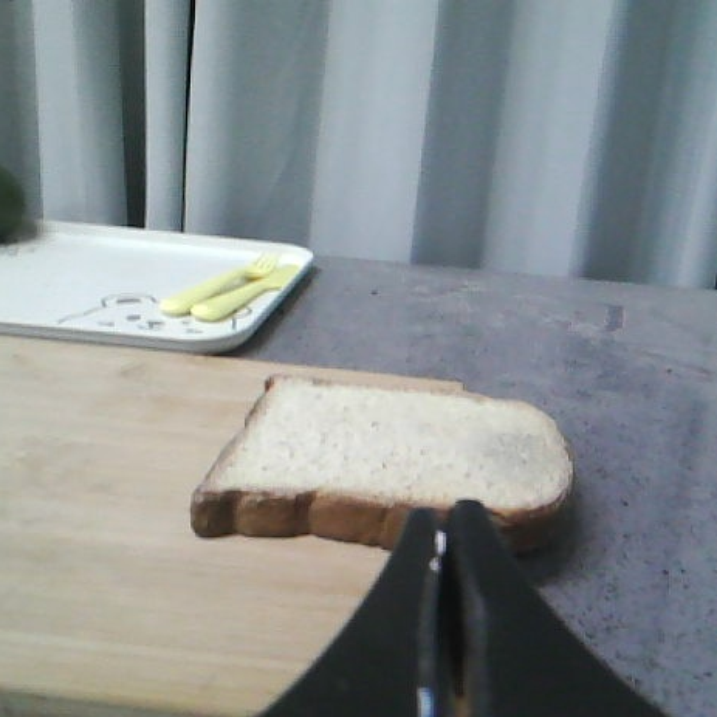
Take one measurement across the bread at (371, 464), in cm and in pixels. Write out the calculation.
Real span: about 13.7 cm
Opposite edges: (220, 455), (571, 476)
Span in pixels = sqrt((571 - 220)^2 + (476 - 455)^2) = 352 px
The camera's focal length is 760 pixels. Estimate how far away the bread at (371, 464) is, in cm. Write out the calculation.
Depth = focal length * real span / span in pixels = 760 * 13.7 / 352 = 29.6 cm
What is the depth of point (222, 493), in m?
0.269
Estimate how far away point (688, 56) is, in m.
0.712
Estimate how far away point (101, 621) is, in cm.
22.8
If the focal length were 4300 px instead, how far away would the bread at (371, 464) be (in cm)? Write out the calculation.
Depth = focal length * real span / span in pixels = 4300 * 13.7 / 352 = 167.4 cm
